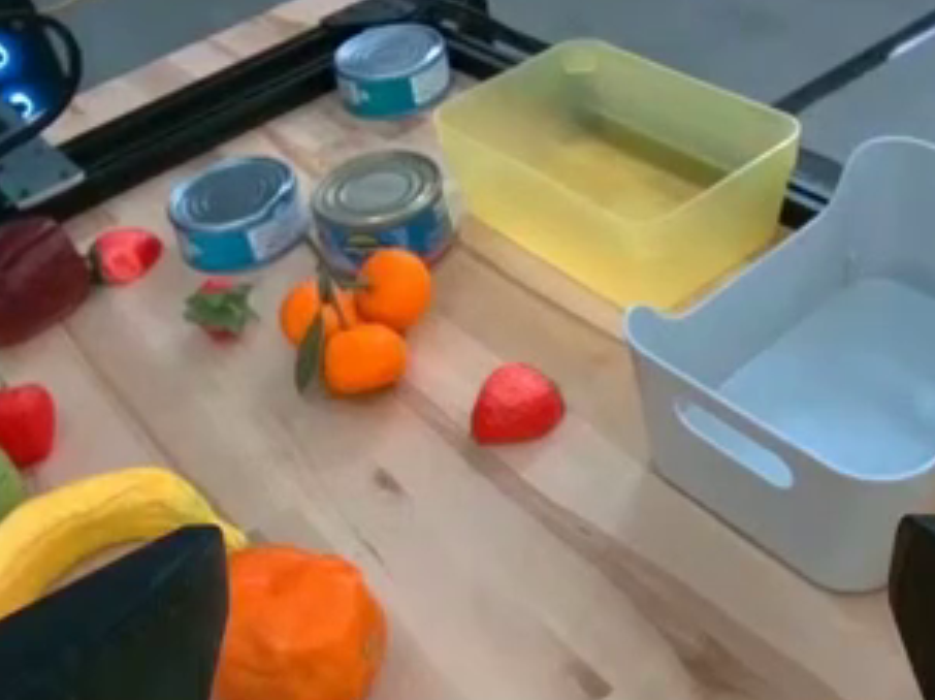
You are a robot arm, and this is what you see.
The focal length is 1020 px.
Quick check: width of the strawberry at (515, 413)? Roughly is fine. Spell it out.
four centimetres
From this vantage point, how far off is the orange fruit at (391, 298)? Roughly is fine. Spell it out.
fifty-four centimetres
